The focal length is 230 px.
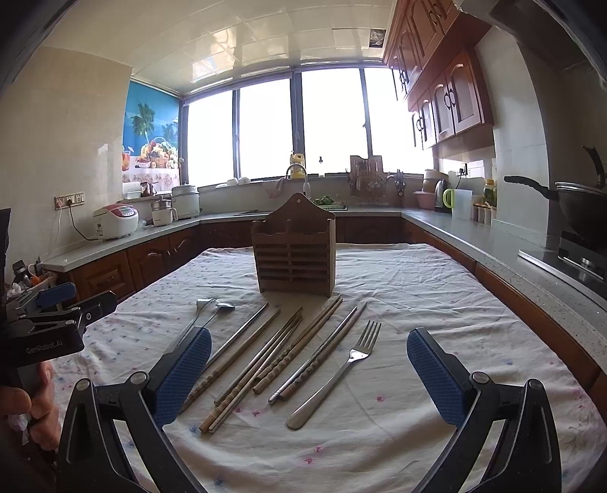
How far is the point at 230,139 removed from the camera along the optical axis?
2115 millimetres

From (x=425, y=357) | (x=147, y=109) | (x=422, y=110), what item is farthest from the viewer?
(x=147, y=109)

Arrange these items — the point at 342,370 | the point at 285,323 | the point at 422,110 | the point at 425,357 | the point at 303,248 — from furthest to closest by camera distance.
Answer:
the point at 422,110, the point at 303,248, the point at 285,323, the point at 342,370, the point at 425,357

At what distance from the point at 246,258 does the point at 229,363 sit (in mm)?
461

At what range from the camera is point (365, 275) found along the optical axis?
0.505 m

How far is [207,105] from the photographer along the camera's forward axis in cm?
202.7

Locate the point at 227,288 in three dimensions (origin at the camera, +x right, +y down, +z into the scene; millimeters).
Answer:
(-168, 60, 465)

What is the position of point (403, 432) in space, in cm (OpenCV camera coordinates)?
(7.9, 14.4, 14.4)

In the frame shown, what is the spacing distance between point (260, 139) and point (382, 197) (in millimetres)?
1335

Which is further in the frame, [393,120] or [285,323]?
[393,120]

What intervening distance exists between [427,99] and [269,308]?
1.688m

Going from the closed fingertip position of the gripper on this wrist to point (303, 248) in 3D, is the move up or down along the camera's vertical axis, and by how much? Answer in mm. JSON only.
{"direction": "up", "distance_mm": 56}

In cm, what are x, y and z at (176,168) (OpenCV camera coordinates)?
(-144.6, -99.8, 211.9)

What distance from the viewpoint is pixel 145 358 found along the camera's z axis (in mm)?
237

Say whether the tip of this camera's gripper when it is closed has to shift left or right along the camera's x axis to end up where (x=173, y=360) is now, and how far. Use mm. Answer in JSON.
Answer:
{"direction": "left", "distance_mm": 53}

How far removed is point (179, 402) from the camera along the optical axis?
0.068m

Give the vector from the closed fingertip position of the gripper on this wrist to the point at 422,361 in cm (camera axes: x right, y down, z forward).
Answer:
(5.0, 0.8, -4.1)

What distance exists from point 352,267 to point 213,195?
1.995m

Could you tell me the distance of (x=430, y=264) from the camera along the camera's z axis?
54.1 centimetres

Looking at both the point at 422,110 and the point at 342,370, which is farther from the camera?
the point at 422,110

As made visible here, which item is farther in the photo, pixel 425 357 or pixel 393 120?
pixel 393 120

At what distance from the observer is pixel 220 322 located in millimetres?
340

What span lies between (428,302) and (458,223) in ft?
2.365

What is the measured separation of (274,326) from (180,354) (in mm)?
259

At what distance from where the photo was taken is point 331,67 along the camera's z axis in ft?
5.626

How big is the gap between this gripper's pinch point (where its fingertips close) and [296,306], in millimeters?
262

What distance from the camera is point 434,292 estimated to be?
392mm
